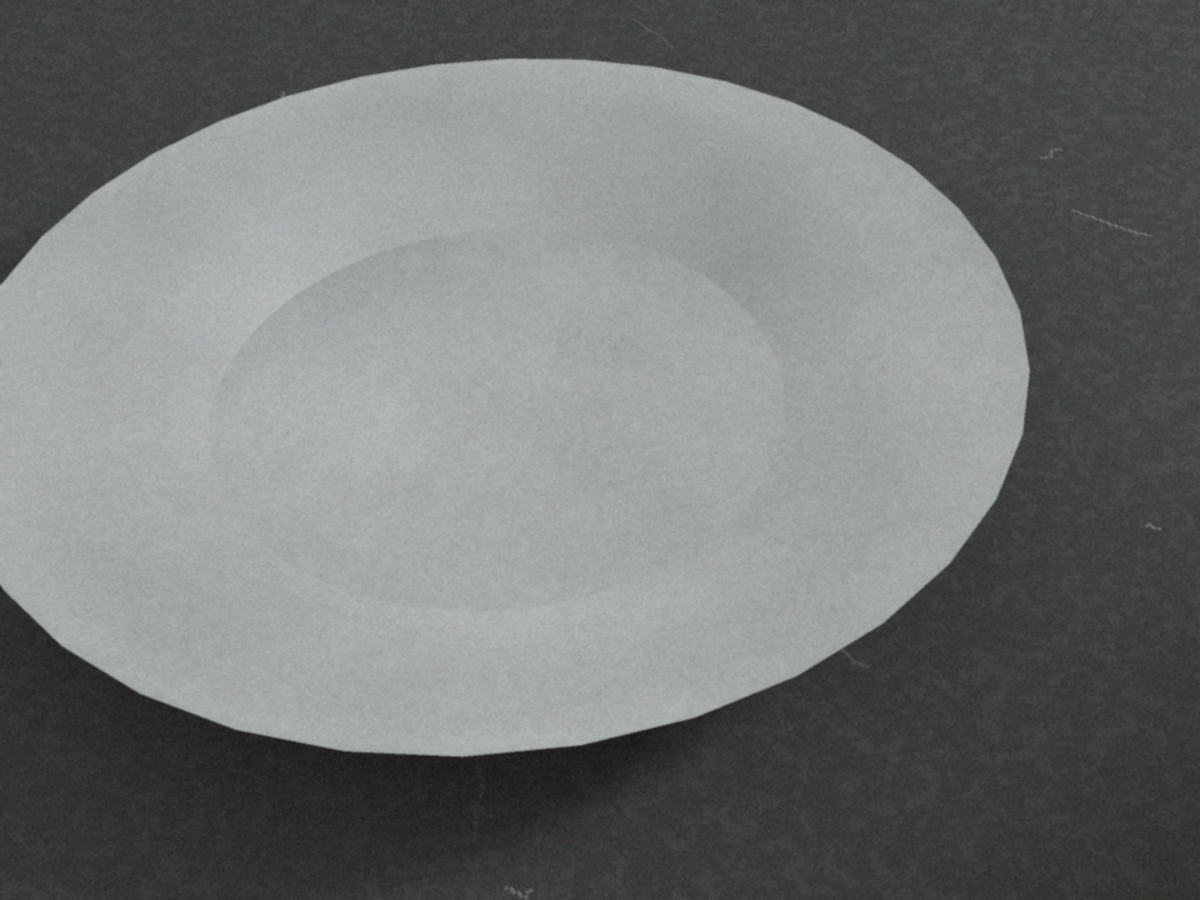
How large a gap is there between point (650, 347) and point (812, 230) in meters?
0.04

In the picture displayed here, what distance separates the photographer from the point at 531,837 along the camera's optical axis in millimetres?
218

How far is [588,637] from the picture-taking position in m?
0.23

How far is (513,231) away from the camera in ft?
1.01

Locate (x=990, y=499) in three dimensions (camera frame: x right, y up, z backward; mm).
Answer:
(54, -7, -234)

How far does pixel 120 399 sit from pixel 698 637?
0.10 meters

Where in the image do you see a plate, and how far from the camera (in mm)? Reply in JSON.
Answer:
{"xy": [497, 406], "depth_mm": 274}

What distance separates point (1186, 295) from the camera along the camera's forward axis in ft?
0.97

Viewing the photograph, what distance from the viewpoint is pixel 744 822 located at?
0.716 ft

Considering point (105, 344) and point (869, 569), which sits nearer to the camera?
point (869, 569)

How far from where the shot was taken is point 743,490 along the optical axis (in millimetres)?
257

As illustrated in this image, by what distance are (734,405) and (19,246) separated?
143 millimetres

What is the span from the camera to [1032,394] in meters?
0.28

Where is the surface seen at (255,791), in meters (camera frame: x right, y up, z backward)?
(-0.046, -0.046, -0.224)

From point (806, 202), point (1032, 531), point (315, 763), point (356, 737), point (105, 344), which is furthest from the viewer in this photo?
point (806, 202)

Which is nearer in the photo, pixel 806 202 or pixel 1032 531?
pixel 1032 531

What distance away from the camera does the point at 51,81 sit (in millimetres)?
363

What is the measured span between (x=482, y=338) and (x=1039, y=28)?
6.18 inches
